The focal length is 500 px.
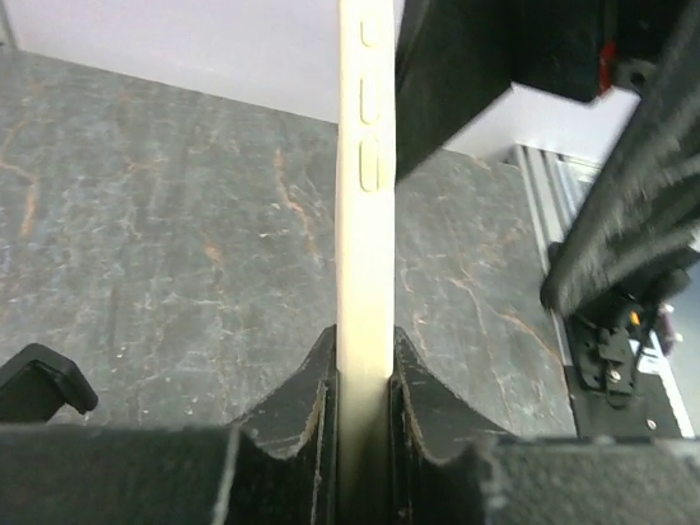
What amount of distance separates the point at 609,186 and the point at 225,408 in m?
0.357

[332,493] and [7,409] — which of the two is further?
[7,409]

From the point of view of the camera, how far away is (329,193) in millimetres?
595

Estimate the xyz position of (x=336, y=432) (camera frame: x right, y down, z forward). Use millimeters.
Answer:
(-3, 34, 99)

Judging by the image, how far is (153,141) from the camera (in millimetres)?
591

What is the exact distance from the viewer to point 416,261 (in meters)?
0.552

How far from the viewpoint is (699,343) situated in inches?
21.86

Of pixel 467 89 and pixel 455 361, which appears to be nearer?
pixel 467 89

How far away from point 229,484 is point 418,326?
1.523 ft

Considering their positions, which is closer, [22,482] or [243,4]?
[22,482]

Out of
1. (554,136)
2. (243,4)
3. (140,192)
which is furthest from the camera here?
(554,136)

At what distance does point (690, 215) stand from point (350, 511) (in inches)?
4.64

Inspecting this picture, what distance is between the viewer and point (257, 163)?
603 millimetres

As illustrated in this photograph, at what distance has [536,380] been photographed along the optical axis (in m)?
0.480

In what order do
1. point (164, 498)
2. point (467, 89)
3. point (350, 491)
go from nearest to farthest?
point (164, 498) → point (350, 491) → point (467, 89)

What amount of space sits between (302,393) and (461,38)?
0.141 metres

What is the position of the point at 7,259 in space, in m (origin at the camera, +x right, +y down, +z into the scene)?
(-0.304, -0.002, 0.452)

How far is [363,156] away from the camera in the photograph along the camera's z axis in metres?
0.103

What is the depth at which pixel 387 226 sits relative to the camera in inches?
4.07

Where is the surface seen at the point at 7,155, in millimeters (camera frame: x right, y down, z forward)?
(-355, -111, 531)

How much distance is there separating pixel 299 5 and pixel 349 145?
0.601m

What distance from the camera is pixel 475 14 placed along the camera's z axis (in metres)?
0.176

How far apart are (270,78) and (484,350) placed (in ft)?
1.531
